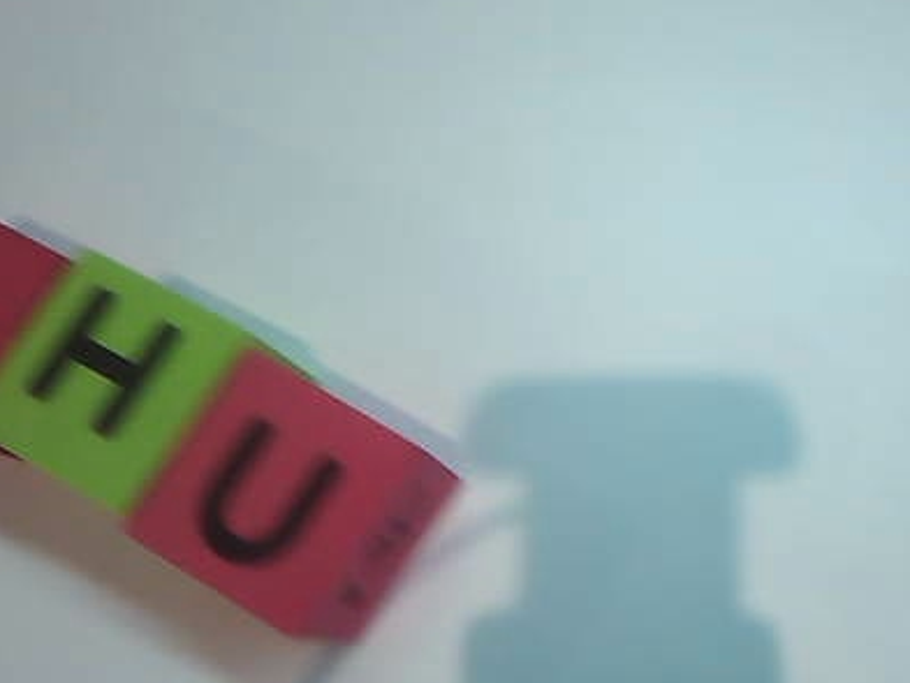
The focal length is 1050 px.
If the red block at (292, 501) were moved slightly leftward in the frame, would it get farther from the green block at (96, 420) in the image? No.
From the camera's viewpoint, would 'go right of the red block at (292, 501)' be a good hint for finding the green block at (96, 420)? No.
